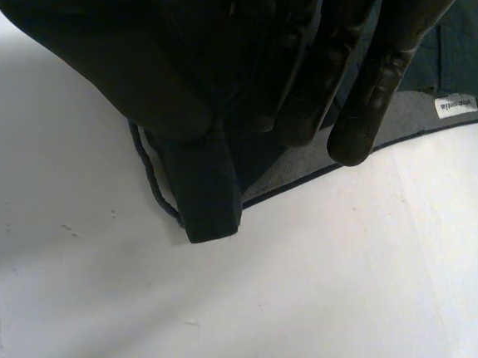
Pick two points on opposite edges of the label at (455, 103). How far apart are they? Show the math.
Physical size ≈ 1.9 cm
Edge pixels: (453, 94), (458, 115)
Size in pixels = √((458 − 453)² + (115 − 94)²) = 22 px
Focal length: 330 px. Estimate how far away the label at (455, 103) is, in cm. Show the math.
Depth = focal length × physical size ÷ size in pixels = 330 × 1.9 ÷ 22 = 28.5 cm
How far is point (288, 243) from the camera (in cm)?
17.2
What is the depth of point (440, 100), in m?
0.27
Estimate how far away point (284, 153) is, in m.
0.18
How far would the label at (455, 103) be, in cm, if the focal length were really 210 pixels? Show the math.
Depth = focal length × physical size ÷ size in pixels = 210 × 1.9 ÷ 22 = 18.1 cm
